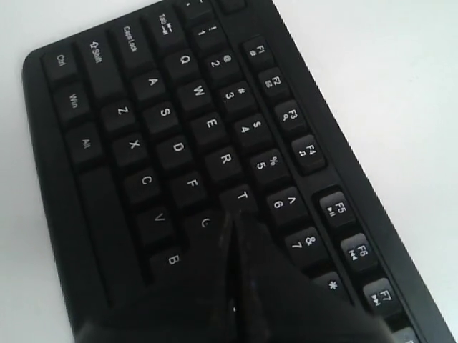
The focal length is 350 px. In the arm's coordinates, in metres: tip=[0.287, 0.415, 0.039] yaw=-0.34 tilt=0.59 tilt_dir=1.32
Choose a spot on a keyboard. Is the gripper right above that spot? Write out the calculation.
Keyboard: pixel (177, 112)
Spot straight below the gripper: (234, 253)
Gap right in the image ≈ -0.029 m
Gap up in the image ≈ 0.066 m
Image right, in the arm's axes = (cos(yaw), sin(yaw)) = (cos(-0.34), sin(-0.34)) = (0.943, -0.333)
Image up, in the arm's axes = (-sin(yaw), cos(yaw)) = (0.333, 0.943)
Move = gap right × image right + gap up × image up = -0.029 × (0.943, -0.333) + 0.066 × (0.333, 0.943) = (-0.005, 0.072) m
Goal = tip + move = (0.287, 0.415) + (-0.005, 0.072) = (0.282, 0.487) m
Distance to move = √((-0.005)² + 0.072²) = 0.072 m
Lined up (within 0.02 m)? 0.072 ≥ 0.02, so no
